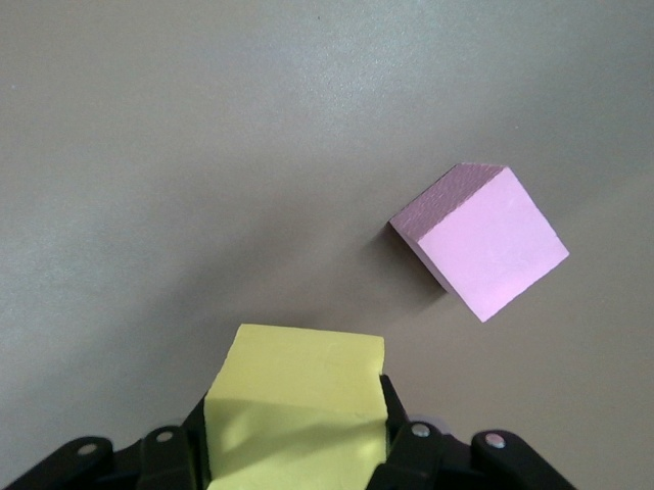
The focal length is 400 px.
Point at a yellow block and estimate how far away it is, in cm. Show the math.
Pixel: (296, 407)
Endpoints: (204, 407), (385, 407)
Size in the image = 385 - 204 = 181 px
Real size ~ 5.7 cm
Depth = focal length * real size / size in the image = 400 * 5.7 / 181 = 12.6 cm
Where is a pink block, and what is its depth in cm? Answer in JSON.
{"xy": [475, 227], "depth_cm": 20.1}
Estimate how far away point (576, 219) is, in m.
0.268
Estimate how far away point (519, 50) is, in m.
0.236
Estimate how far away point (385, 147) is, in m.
0.245
